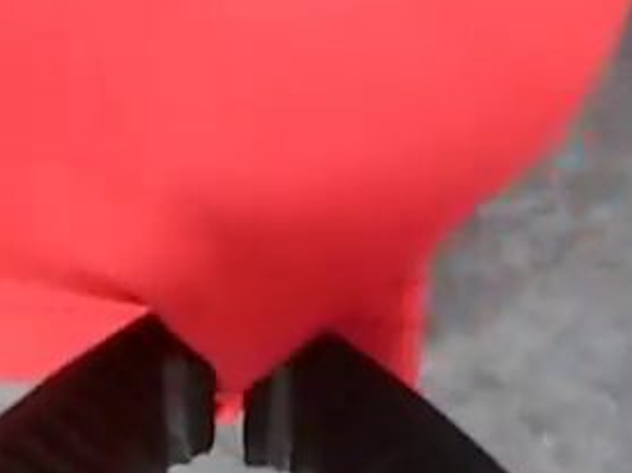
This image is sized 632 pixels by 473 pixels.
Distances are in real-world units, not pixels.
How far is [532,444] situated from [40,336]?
0.067 meters

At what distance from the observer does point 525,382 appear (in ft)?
0.447

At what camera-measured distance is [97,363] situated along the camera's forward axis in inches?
4.65

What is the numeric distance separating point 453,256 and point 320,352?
0.019 metres

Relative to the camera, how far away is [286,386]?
122 millimetres

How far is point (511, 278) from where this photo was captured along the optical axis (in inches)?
4.96

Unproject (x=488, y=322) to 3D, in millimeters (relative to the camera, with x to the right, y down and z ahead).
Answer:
(21, 11, 131)

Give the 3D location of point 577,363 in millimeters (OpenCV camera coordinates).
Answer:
(33, 16, 133)

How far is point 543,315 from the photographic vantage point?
0.129m

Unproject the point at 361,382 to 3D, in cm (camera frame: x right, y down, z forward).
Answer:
(0.5, 1.6, 11.8)

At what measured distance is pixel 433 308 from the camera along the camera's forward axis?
127 mm

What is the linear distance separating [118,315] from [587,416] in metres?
0.062

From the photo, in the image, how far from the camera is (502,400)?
0.139 m

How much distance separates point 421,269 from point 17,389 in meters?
0.057

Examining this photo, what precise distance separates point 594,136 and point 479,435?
4.9cm

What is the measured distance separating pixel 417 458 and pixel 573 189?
0.035 metres

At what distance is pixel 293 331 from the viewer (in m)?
0.129

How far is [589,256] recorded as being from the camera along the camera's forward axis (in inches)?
4.85
